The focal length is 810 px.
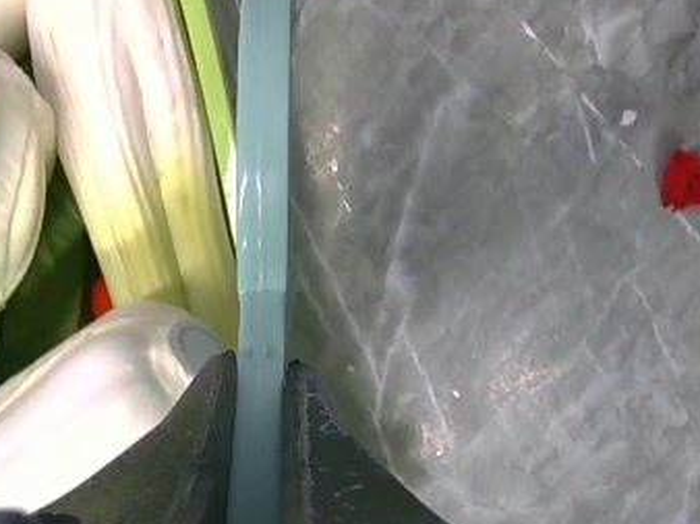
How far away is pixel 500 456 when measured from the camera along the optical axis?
0.381 m

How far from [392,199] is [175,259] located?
0.118 m

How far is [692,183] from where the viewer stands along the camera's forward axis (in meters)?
0.351

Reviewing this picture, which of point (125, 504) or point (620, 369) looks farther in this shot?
point (620, 369)

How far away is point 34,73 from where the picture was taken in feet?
0.967

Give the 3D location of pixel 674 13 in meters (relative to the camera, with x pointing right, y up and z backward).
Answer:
(0.134, 0.103, -0.346)

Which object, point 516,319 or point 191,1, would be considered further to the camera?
point 516,319

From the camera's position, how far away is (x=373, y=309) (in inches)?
14.83

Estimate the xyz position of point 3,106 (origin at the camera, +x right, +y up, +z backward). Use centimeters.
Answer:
(-11.1, 5.0, -25.3)

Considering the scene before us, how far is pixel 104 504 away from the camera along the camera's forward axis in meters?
0.077

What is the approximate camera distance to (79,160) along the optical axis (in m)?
0.286

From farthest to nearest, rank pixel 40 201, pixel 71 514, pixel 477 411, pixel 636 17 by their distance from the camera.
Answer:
pixel 477 411
pixel 636 17
pixel 40 201
pixel 71 514

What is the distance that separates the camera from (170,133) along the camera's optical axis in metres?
0.286

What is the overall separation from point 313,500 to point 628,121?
1.019 feet

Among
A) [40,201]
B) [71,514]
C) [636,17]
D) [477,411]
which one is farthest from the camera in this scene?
[477,411]

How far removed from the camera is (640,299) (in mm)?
364

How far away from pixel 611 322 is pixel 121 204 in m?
0.219

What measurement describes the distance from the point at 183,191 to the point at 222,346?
6.5 cm

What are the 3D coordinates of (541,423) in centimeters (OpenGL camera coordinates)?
(8.8, -7.4, -37.7)

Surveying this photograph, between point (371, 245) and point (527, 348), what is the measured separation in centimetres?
8.5

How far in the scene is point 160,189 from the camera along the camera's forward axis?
28.8 cm

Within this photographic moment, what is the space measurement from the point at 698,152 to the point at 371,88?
0.142 meters

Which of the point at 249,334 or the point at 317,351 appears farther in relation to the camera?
the point at 317,351
